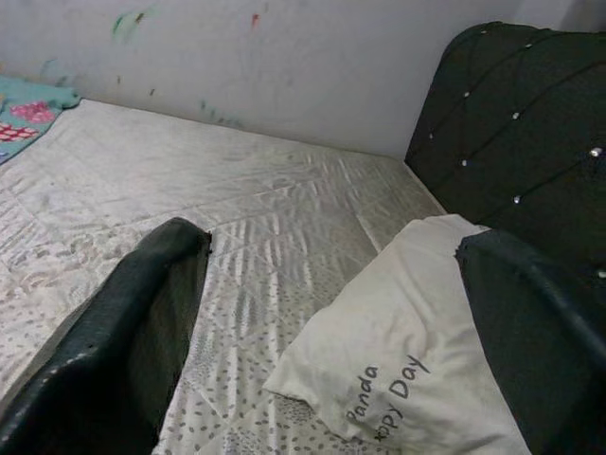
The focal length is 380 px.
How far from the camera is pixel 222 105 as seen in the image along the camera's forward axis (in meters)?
1.438

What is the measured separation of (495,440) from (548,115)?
77.0 centimetres

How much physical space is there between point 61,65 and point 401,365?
1.479 meters

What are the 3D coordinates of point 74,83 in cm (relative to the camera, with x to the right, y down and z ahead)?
(-81.0, -50.1, 136.7)

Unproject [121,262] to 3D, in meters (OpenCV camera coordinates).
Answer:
(-0.034, 0.007, 0.073)

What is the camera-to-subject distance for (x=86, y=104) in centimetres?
130.8

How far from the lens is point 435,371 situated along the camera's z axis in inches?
18.48

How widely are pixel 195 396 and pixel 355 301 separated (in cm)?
26.0

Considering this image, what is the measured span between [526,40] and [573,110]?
315mm

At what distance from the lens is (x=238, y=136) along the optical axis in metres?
1.381

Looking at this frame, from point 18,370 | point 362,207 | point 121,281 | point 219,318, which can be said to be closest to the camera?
point 121,281

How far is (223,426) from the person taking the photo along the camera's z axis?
48.5 centimetres

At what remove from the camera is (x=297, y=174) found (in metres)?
1.213

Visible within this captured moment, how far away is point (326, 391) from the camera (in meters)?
0.513

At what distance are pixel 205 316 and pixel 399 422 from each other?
1.091ft

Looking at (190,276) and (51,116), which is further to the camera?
(51,116)

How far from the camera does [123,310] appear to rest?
6.1 cm

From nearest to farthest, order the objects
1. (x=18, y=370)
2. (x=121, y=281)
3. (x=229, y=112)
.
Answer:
1. (x=121, y=281)
2. (x=18, y=370)
3. (x=229, y=112)

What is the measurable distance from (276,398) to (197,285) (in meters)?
0.497

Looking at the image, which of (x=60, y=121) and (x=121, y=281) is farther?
(x=60, y=121)

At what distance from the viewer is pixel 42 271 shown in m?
0.635

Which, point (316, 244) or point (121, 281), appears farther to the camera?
point (316, 244)

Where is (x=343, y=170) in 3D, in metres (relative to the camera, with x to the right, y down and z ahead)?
(0.142, -0.187, 1.326)
